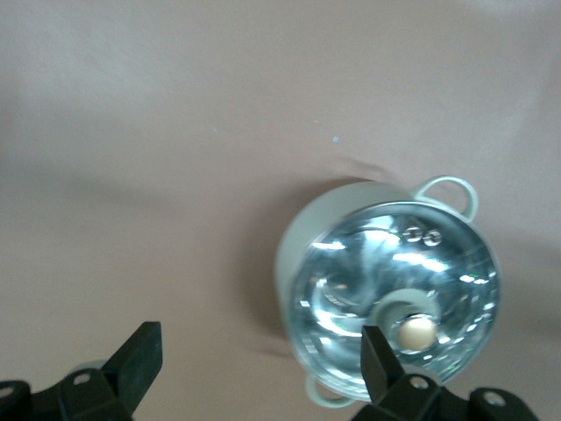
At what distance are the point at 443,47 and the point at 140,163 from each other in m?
0.428

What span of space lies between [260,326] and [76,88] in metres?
0.409

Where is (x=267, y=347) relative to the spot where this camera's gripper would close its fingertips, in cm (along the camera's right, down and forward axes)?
(-1.4, 14.4, 36.1)

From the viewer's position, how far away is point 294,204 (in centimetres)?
47.7

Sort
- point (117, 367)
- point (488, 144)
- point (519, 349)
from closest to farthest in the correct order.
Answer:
point (117, 367) < point (488, 144) < point (519, 349)

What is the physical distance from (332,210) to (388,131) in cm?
17.0

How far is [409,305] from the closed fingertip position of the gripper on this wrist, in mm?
211

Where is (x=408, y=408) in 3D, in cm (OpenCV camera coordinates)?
(3.4, 5.3, 9.2)

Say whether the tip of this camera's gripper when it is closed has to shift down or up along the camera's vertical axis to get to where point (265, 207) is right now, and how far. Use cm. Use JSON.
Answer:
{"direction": "up", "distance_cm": 7.2}

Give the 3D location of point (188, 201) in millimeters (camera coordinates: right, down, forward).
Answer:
(-129, -18, 465)

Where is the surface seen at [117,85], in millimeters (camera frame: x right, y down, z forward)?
(-209, -162, 425)

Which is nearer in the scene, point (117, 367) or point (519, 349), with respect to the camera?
point (117, 367)

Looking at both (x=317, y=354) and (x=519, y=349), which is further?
(x=519, y=349)

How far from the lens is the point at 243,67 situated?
43.2 centimetres

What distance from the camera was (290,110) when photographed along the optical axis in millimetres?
448

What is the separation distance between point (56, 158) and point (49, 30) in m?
0.153

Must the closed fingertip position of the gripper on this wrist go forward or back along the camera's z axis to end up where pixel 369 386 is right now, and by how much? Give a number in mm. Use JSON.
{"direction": "back", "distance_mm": 29}

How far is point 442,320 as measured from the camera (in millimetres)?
400

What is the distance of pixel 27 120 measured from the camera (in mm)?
425

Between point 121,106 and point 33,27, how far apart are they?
0.425ft

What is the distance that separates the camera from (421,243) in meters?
0.396

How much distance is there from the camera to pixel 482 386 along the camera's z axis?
1.865 feet

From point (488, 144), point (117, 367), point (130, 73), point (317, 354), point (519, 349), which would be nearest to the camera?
point (117, 367)

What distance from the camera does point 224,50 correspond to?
42.6 cm

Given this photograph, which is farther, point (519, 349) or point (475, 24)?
point (519, 349)

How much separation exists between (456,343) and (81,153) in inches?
20.46

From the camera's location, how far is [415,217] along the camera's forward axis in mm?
368
